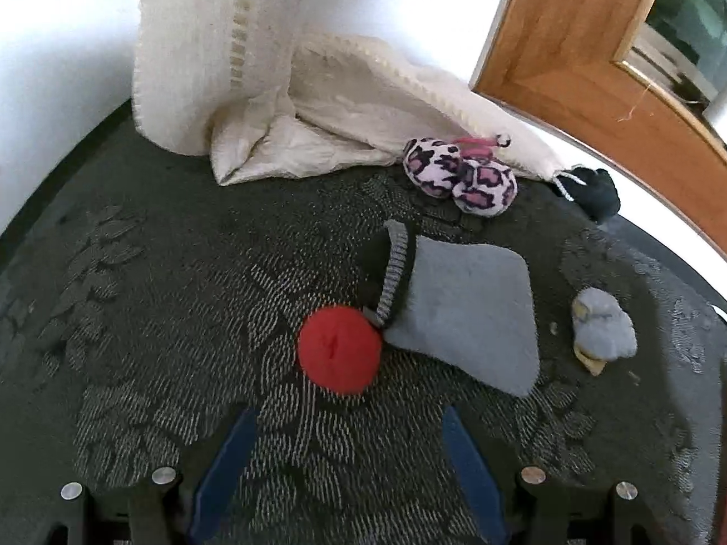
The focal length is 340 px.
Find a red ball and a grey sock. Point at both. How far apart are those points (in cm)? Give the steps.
Red ball: at (339, 348), depth ≈ 14.4 cm
Grey sock: at (466, 310), depth ≈ 16.2 cm
Gap across the image ≈ 6.4 cm
Depth gap = 16.2 − 14.4 = 1.8 cm
Straight-line distance = √(gap across the image² + depth gap²) = √(6.4² + 1.8²) = 6.6 cm
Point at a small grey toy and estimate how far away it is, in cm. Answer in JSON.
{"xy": [605, 338], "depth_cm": 17.6}
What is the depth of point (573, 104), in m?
0.22
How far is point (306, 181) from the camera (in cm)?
23.1
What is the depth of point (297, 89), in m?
0.22
